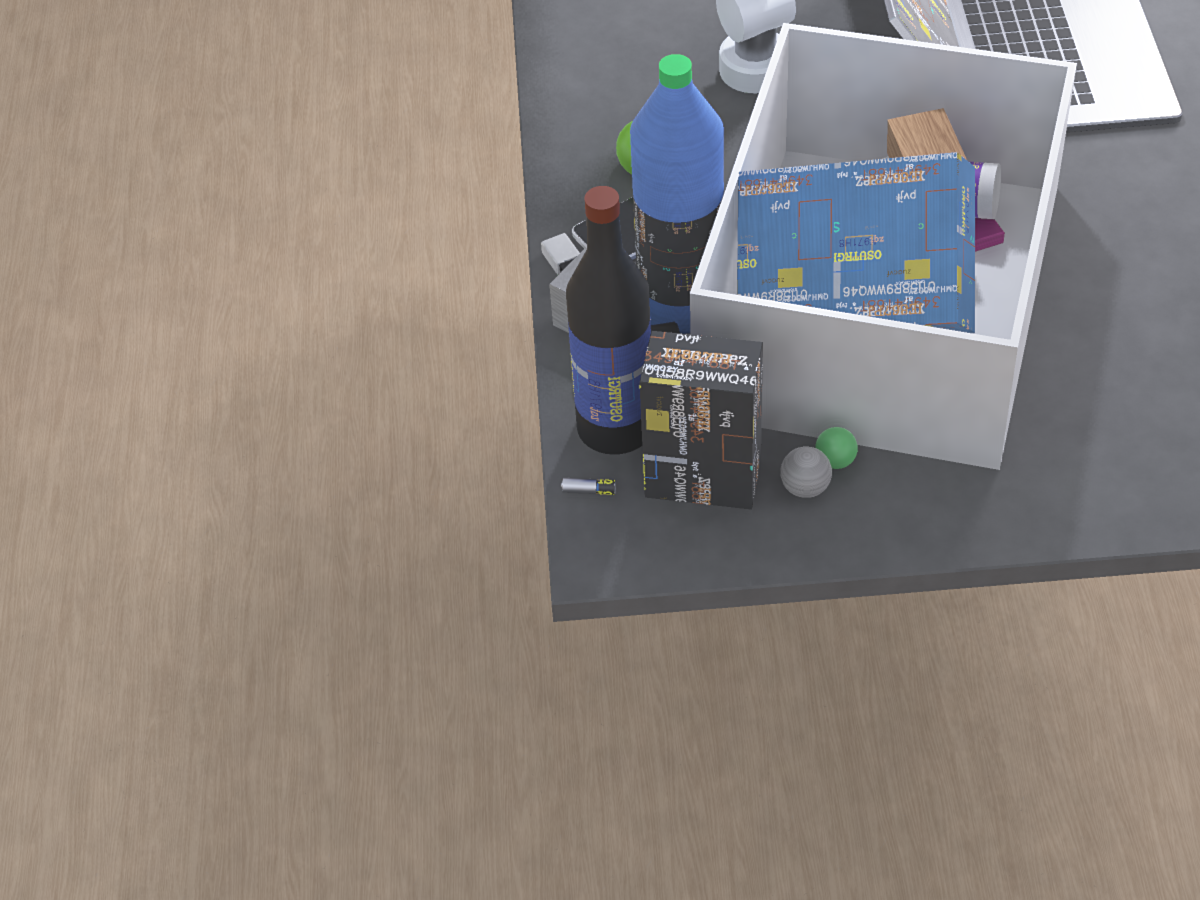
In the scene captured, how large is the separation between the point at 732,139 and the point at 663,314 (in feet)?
0.982

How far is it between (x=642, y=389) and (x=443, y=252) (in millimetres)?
1558

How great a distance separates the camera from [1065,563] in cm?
197.7

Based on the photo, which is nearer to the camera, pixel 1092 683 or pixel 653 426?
pixel 653 426

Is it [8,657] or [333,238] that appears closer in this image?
[8,657]

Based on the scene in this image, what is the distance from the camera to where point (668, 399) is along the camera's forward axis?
1.932 m

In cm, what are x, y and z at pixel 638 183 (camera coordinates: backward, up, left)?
(-205.5, 25.4, -3.7)

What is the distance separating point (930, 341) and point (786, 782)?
98.6cm

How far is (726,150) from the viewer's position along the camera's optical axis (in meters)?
2.357

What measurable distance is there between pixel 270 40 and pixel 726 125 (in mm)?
1632

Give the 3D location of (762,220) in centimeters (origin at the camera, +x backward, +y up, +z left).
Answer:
(-206.7, 22.0, -15.5)

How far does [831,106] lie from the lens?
89.92 inches

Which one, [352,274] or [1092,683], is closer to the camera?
[1092,683]

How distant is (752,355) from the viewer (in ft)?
6.352

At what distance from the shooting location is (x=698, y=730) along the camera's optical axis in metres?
2.834

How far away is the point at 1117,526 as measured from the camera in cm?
199.8

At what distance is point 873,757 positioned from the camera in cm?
279.5
